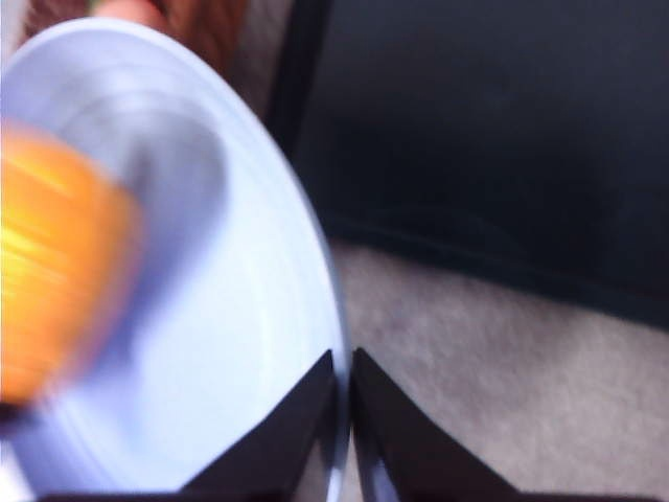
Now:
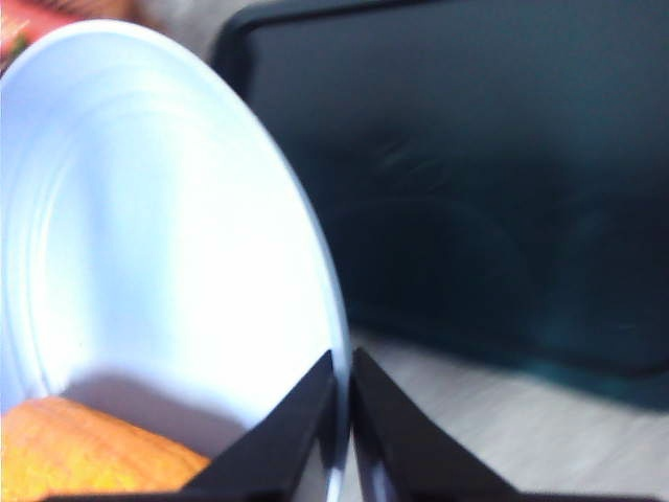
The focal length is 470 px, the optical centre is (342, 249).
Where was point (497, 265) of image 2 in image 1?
[622, 211]
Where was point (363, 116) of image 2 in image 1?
[476, 49]
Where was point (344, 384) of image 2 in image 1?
on the gripper
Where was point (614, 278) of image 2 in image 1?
out of view
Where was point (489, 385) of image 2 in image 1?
[601, 334]
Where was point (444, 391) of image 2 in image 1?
[548, 338]
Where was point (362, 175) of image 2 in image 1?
[470, 111]
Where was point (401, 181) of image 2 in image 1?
[517, 119]
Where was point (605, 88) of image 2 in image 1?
out of view
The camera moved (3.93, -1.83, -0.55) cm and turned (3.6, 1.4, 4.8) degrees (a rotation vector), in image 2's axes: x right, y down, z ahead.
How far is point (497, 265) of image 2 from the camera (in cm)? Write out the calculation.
In image 1: (622, 211)
Lens distortion: small
Corrected for the turn = (622, 211) rotated by (-3.6, -1.4, -4.8) degrees = (603, 219)
Parallax in x = 603 - 497 = 106 px
Pixels from centre = 603 - 342 = 261 px
Depth = (focal length · move right - pixels from centre · move ahead) / parallax = (470 · 3.93 - 261 · (-0.55)) / 106 = (1847.1 - (-143.55)) / 106 = 1990.65 / 106 = 18.8 cm
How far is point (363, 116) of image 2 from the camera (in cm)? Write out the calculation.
In image 1: (476, 49)
Lens distortion: small
Corrected for the turn = (476, 49) rotated by (-3.6, -1.4, -4.8) degrees = (445, 74)
Parallax in x = 445 - 363 = 82 px
Pixels from centre = 445 - 342 = 103 px
Depth = (focal length · move right - pixels from centre · move ahead) / parallax = (470 · 3.93 - 103 · (-0.55)) / 82 = (1847.1 - (-56.65)) / 82 = 1903.75 / 82 = 23.2 cm
